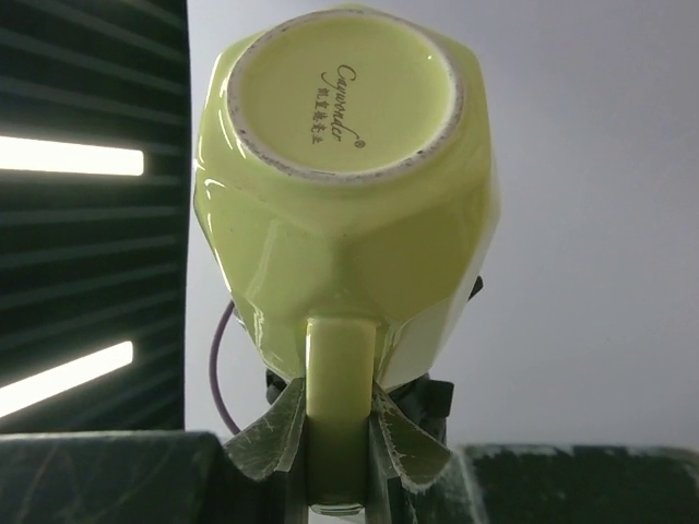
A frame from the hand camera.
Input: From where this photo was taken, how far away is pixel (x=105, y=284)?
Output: 251.9 cm.
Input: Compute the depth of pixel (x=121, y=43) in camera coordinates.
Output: 228.9 cm.
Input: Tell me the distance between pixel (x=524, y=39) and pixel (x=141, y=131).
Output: 240.1 cm.
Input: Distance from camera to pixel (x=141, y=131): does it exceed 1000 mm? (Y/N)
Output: Y.
